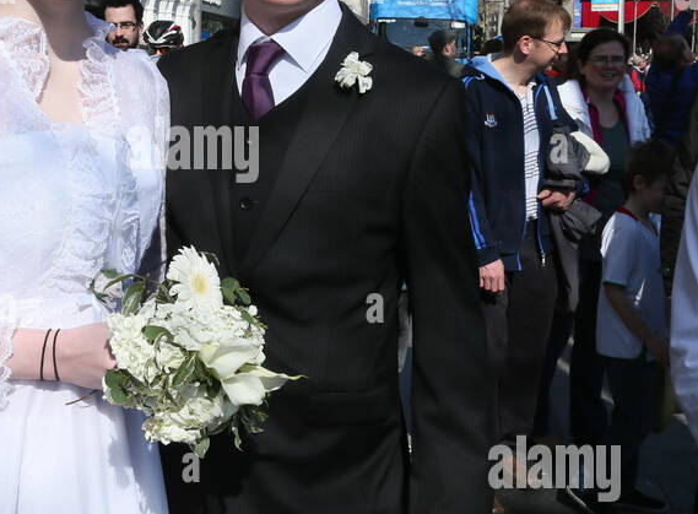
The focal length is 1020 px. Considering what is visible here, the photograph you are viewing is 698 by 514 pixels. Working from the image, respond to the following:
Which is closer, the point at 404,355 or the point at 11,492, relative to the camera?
the point at 11,492

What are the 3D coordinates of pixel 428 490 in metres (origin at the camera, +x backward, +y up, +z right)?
(-2.08, -0.46, 0.15)

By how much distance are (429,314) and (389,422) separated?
0.84ft

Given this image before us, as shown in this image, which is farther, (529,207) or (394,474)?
(529,207)

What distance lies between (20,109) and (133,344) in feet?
1.73

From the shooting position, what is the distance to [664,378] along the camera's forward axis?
4870mm

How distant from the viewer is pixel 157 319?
165 centimetres

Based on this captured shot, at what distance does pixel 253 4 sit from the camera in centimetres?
208

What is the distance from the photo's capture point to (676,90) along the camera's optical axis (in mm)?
7097

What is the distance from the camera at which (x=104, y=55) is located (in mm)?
2037

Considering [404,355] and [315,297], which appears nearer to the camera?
[315,297]

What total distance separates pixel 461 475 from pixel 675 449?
4.18 meters

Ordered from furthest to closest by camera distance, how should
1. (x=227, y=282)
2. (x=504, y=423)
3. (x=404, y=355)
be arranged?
(x=404, y=355), (x=504, y=423), (x=227, y=282)

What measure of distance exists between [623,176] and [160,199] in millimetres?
4193

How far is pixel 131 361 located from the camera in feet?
5.36

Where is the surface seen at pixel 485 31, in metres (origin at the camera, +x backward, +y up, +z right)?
(-37.39, 8.14, 4.80)

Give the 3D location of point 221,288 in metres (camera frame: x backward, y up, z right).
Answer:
(-1.75, -0.05, -0.22)

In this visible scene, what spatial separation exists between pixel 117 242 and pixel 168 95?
0.40 m

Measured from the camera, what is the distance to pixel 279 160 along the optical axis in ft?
6.65

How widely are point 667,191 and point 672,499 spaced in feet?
5.65

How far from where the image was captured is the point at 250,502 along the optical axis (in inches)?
80.7

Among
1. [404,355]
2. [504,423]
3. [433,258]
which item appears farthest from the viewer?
[404,355]

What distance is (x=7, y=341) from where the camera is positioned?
173 cm
